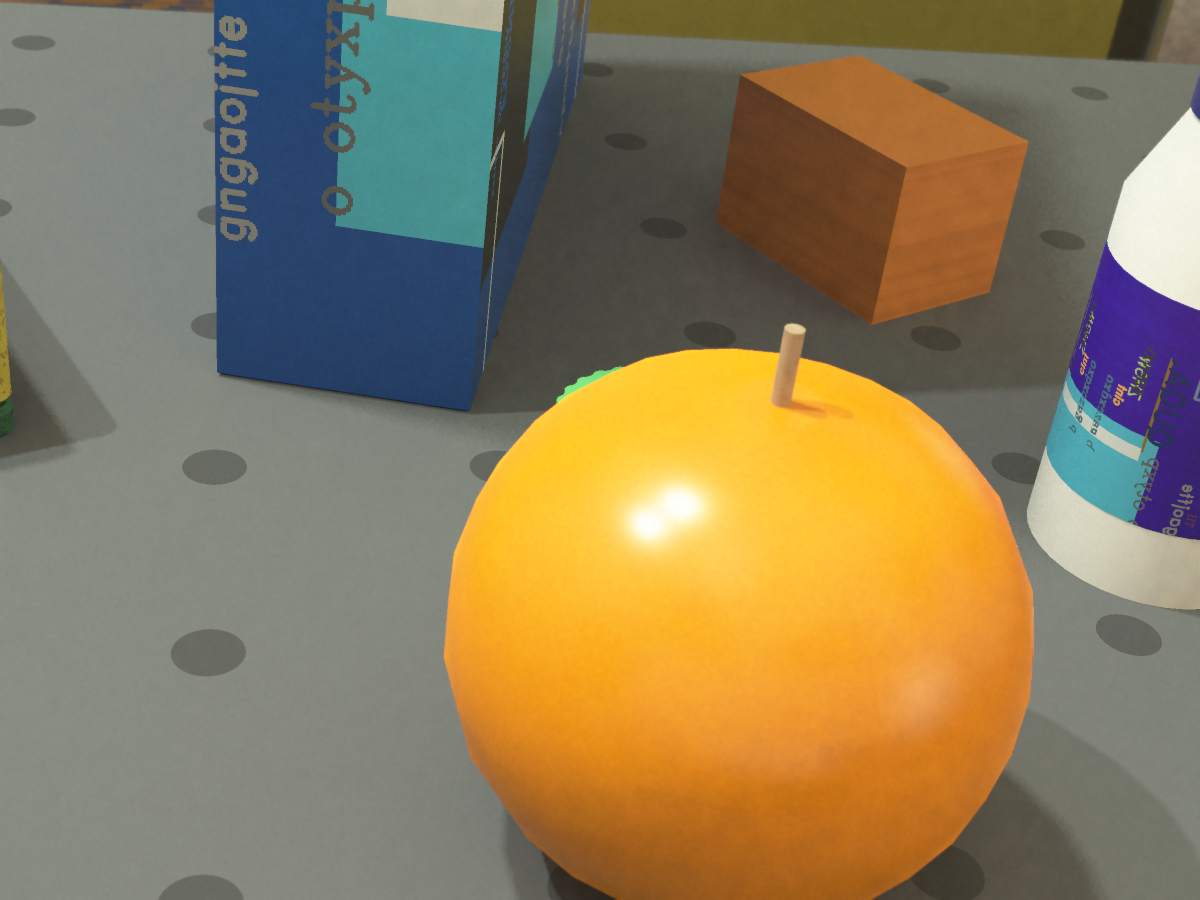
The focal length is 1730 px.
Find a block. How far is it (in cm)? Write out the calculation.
Position in the image: (868, 185)
Endpoints: (733, 122), (997, 257)
Apparent span = sqrt((997 - 733)^2 + (257 - 122)^2) = 297 px
Physical span: about 6.8 cm
Depth = focal length * physical span / apparent span = 1730 * 6.8 / 297 = 39.6 cm
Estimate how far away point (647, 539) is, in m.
0.20
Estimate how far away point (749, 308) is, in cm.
38.4
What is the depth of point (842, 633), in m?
0.19
